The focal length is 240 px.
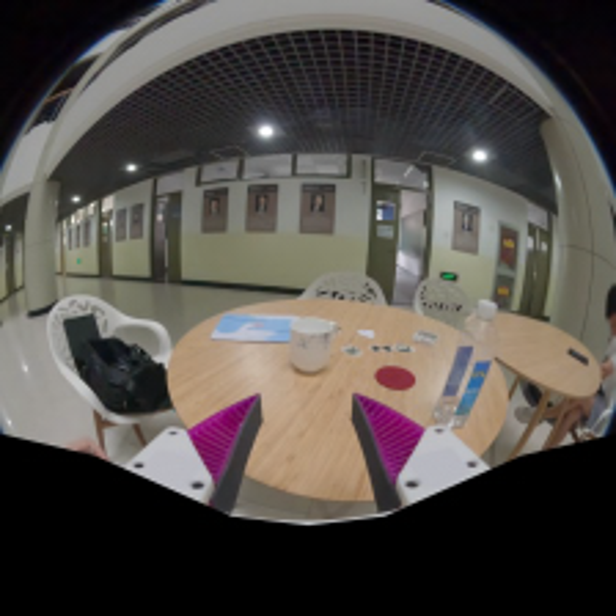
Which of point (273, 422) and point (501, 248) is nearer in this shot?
point (273, 422)

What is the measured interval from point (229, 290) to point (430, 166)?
4425mm

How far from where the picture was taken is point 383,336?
708 mm

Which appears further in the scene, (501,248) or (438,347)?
(501,248)

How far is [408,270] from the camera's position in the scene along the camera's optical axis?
4054 millimetres

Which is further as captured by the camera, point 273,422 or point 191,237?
point 191,237

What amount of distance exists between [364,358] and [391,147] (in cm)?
387.6

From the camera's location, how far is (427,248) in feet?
12.434

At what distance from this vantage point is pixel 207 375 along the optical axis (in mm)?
453

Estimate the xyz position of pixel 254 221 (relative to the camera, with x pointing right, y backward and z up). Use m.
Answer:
(-0.969, -4.069, 1.539)

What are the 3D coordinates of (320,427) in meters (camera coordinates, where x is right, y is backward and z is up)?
(0.019, -0.341, -0.187)

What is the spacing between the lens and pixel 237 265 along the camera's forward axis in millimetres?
4305

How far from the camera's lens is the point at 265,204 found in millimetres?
3972

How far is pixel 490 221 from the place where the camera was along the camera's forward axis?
3415 millimetres

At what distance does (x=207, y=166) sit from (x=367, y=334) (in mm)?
4774

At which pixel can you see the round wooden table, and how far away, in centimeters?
(276, 413), 36.6 centimeters

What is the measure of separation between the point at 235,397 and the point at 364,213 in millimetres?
4013

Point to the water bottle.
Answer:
(463, 358)

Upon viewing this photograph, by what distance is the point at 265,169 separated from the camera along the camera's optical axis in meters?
3.803
